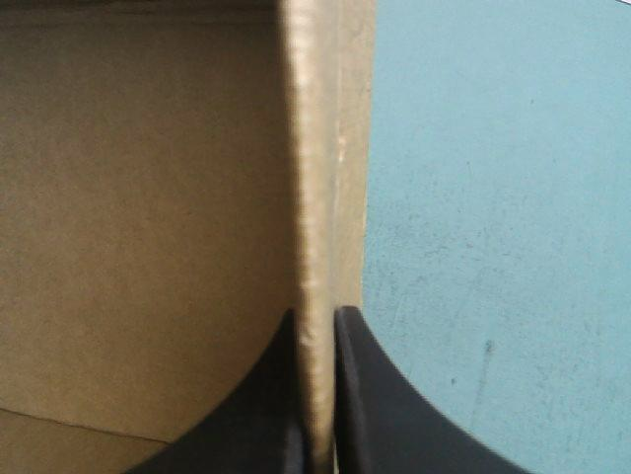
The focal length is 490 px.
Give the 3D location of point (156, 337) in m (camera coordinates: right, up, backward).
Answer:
(-0.057, -0.045, -0.178)

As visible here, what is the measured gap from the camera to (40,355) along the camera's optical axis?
0.19 metres

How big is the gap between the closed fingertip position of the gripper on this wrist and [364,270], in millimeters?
248

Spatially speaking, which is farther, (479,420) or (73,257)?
(479,420)

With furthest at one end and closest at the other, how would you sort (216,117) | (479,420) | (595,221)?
1. (595,221)
2. (479,420)
3. (216,117)

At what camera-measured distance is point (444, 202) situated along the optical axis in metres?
0.39

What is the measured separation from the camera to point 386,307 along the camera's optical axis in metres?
0.36

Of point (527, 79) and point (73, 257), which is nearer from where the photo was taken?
point (73, 257)

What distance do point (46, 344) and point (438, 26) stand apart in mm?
387

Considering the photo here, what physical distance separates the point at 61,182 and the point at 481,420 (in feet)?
1.03

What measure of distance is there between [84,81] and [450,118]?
313 mm

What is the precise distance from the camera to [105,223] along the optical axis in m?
0.17

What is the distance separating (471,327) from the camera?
0.36m

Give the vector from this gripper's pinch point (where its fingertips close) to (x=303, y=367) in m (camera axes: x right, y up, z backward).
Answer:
(-0.003, 0.004, 0.033)

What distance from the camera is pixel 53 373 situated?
0.19 m

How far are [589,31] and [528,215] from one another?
191 mm

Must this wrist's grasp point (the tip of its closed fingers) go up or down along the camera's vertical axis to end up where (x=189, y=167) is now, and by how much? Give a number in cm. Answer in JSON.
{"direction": "up", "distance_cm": 4.8}

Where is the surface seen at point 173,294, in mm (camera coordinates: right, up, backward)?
(-50, -29, -173)

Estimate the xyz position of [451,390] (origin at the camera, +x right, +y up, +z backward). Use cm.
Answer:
(9.8, -12.6, -35.1)

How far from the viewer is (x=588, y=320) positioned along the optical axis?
0.38 meters

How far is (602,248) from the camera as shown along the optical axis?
0.39 meters

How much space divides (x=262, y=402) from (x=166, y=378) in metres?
0.12

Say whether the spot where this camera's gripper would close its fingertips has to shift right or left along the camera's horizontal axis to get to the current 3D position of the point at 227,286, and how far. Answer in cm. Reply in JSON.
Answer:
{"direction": "left", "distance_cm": 3.2}

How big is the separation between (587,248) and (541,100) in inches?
5.16

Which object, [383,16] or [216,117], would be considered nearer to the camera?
[216,117]

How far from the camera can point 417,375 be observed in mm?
351

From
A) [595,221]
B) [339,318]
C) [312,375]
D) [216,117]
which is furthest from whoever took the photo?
[595,221]
